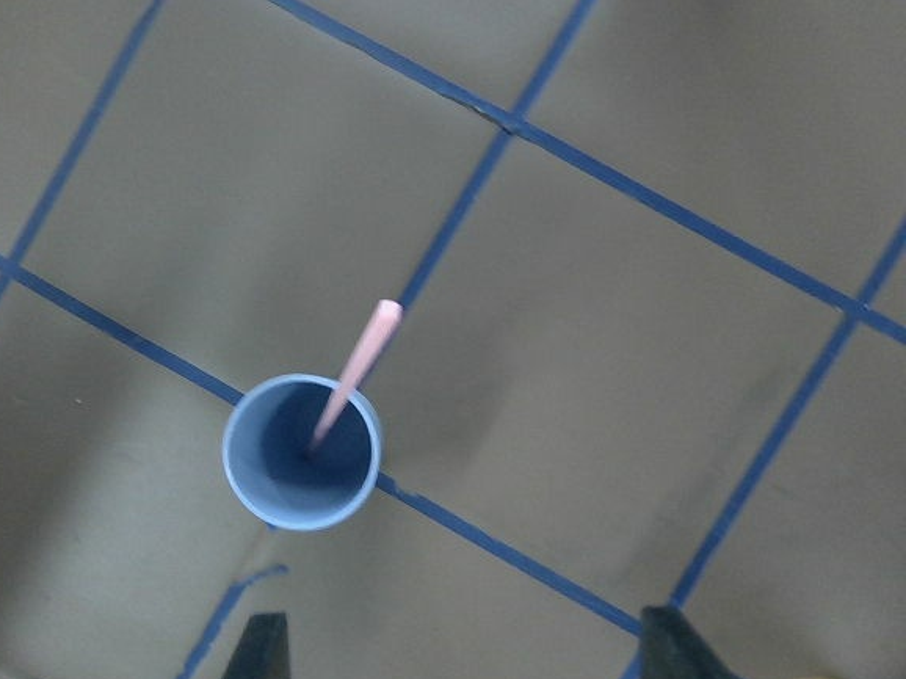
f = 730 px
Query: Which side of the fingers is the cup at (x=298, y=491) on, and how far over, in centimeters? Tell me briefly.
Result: 7.6 centimeters left, roughly.
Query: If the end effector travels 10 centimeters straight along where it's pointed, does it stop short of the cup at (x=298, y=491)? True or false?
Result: true
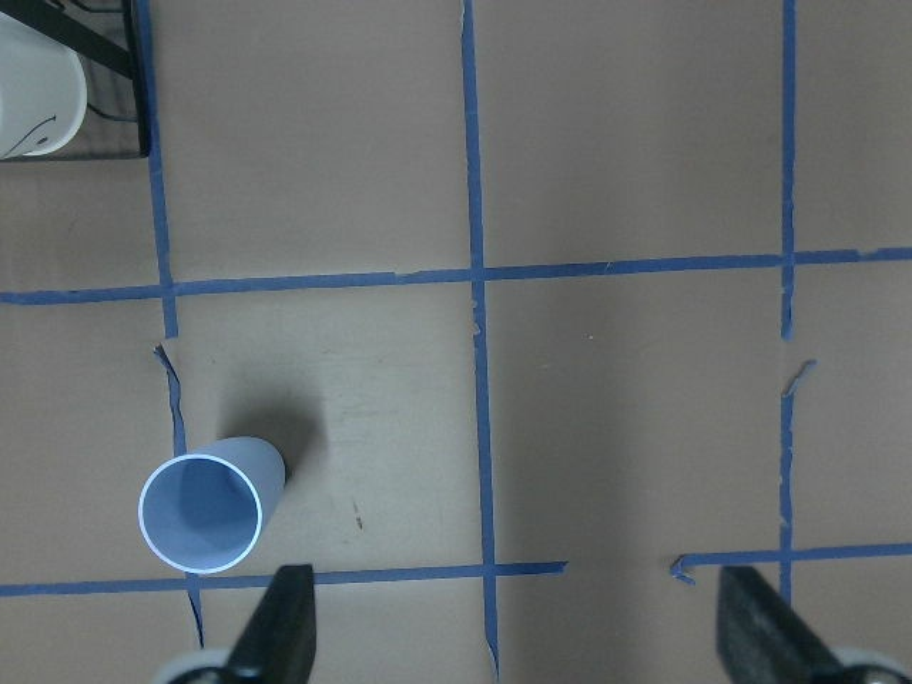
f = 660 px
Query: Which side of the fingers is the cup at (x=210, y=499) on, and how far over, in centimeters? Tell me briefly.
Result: 20.6 centimeters left, roughly.
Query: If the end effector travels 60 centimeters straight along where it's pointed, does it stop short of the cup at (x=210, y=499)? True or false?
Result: false
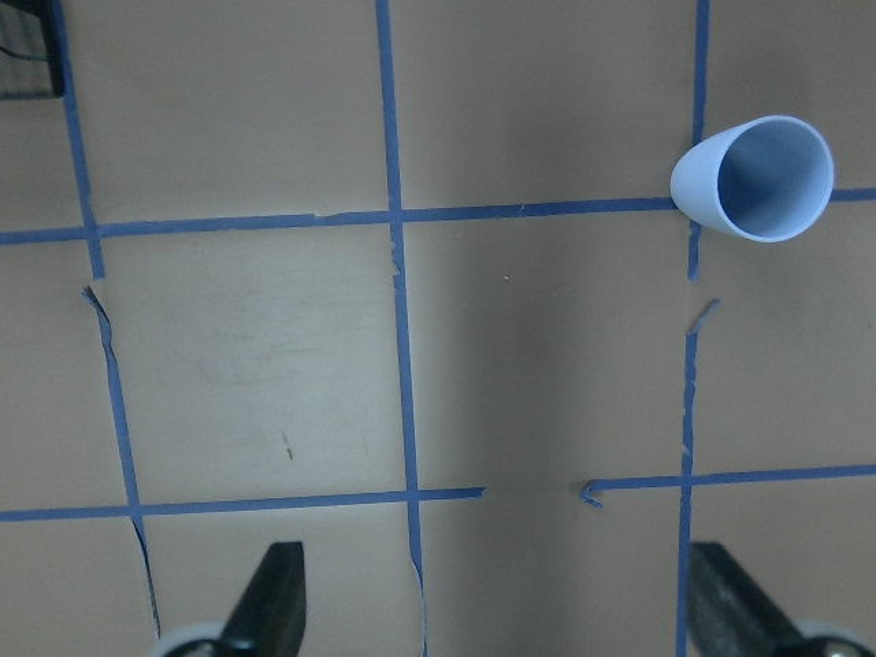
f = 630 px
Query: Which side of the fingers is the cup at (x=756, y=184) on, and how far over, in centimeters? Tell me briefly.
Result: 22.3 centimeters right, roughly.
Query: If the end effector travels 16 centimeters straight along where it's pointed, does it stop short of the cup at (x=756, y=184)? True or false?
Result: true
